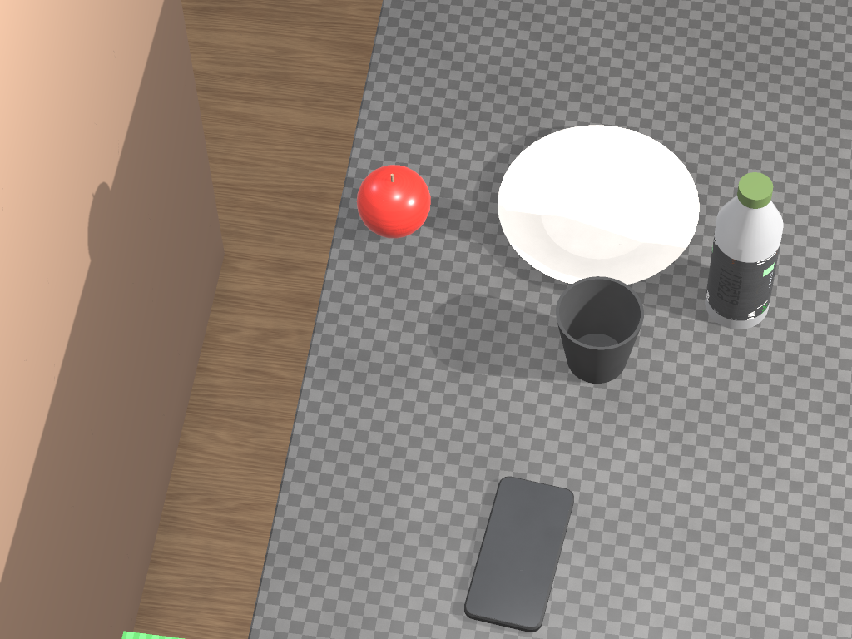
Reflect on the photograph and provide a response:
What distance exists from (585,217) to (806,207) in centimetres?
21.4

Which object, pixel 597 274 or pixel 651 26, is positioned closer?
pixel 597 274

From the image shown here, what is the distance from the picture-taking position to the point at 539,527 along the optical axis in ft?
6.53

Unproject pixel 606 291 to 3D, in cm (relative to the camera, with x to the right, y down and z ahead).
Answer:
(16.4, -2.5, 206.2)

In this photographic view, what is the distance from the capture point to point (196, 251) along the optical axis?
289.2 centimetres

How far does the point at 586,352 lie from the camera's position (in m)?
2.02

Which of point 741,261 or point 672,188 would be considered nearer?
point 741,261

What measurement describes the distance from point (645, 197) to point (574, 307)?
17.9 centimetres

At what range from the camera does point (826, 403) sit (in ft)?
6.76

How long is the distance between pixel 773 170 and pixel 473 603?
55.3 cm

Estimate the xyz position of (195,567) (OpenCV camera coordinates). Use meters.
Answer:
(-0.286, 0.307, 2.814)

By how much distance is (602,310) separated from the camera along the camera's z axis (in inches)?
81.94

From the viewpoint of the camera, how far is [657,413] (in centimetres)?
206.1

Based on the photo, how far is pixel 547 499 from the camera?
2005 millimetres

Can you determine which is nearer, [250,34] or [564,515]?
[564,515]

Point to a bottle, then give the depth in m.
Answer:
(745,255), 2.009 m

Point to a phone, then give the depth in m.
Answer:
[519,554], 1.976 m

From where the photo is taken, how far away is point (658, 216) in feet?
7.13

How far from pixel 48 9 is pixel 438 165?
15.91 inches
